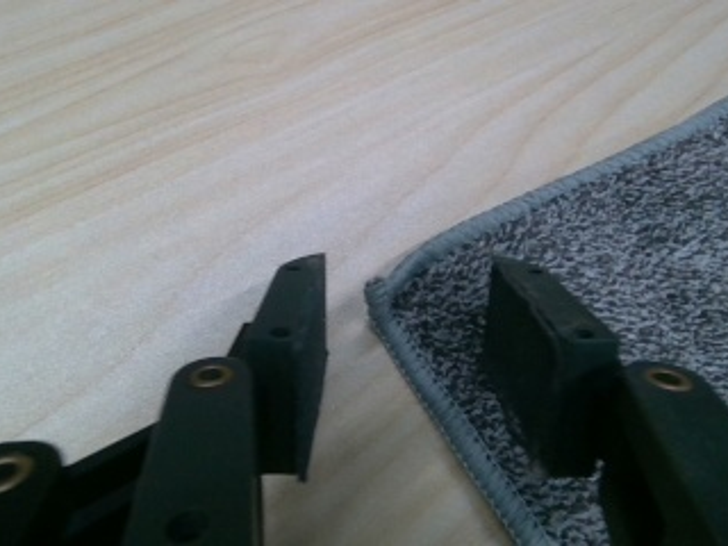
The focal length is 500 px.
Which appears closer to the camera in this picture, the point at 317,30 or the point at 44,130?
the point at 44,130

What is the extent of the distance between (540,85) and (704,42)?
0.069 metres

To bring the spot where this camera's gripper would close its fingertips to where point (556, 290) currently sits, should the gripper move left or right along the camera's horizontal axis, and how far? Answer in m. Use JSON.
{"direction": "right", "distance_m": 0.022}

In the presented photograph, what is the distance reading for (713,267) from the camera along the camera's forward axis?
129 millimetres

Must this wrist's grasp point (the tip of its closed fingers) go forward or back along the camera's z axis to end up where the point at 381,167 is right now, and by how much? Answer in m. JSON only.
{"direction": "forward", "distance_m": 0.021}

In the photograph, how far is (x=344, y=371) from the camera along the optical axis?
110mm

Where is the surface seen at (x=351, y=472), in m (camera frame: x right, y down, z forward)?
(-0.003, 0.041, 0.102)

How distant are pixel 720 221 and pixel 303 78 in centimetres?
12.5

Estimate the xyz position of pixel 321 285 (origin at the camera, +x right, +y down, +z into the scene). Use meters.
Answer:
(-0.008, 0.002, 0.094)

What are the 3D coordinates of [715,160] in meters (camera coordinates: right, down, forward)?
(0.104, -0.033, 0.145)

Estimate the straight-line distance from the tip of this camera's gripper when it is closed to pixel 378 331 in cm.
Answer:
0.9

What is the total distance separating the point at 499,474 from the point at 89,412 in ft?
0.280

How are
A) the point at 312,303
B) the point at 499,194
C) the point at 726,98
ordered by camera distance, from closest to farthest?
the point at 312,303
the point at 499,194
the point at 726,98

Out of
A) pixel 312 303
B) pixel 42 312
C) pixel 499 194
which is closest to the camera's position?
pixel 312 303

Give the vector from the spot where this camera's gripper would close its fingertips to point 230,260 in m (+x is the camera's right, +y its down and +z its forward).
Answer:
(-0.042, -0.011, 0.005)

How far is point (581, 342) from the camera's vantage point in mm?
70

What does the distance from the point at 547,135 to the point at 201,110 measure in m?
0.099

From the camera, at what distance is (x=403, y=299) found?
0.111 metres

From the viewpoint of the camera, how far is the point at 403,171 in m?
0.134

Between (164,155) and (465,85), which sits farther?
(465,85)

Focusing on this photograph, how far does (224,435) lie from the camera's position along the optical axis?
0.192 ft

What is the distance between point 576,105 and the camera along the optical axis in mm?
151

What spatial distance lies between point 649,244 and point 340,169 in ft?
0.278

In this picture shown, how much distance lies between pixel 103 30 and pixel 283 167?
0.071 metres

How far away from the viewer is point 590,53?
16.2 centimetres

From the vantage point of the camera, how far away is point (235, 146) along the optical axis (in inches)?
5.20
